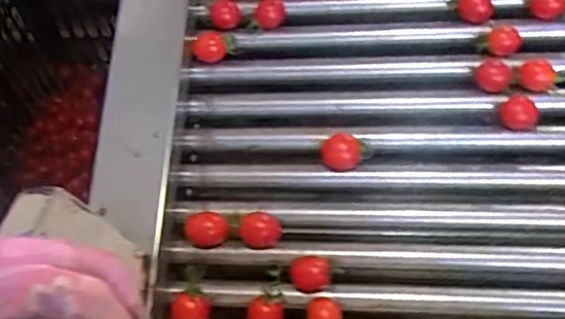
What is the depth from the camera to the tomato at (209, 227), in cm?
45.5
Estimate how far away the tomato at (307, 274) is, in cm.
43.4
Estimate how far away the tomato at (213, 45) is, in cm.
50.3
